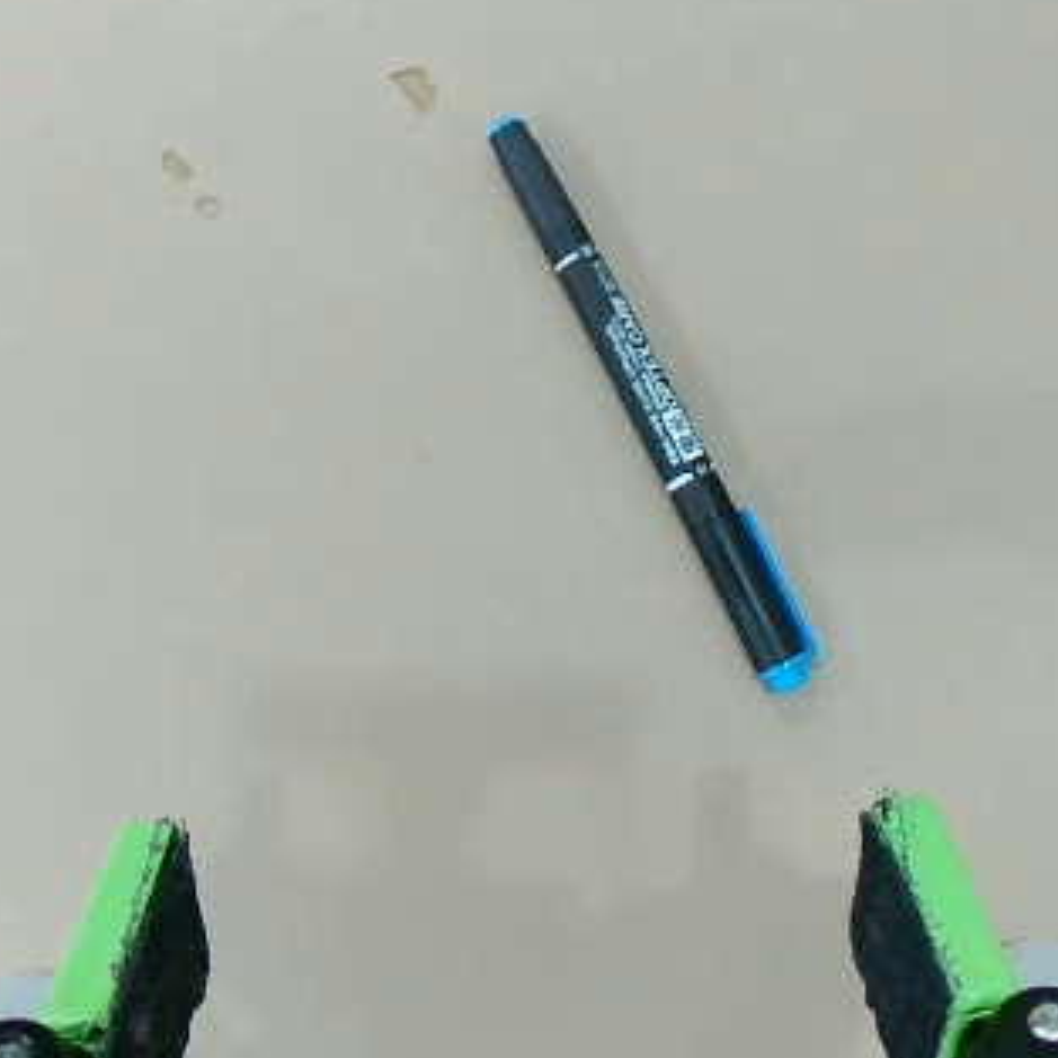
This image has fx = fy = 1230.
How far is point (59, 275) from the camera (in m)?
0.273
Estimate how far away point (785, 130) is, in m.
0.252
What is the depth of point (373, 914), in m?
0.247
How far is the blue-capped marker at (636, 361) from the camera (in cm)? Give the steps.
Physical span ≈ 13.2 cm
Edges: (514, 119), (800, 686)
Apparent span = √((800 − 514)² + (686 − 119)²) = 635 px
Depth = focal length × physical span / apparent span = 1230 × 13.2 / 635 = 25.6 cm
